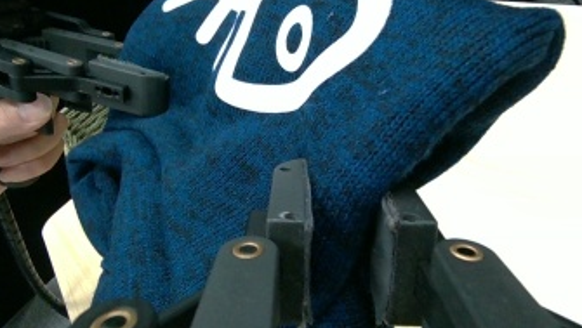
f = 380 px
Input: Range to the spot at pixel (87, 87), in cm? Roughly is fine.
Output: 19
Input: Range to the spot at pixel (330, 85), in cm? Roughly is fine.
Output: 10
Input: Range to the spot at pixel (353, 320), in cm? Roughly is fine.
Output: 9
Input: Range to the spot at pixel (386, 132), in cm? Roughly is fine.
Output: 8
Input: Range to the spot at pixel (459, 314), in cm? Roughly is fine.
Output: 6
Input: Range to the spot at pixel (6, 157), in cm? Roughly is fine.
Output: 22
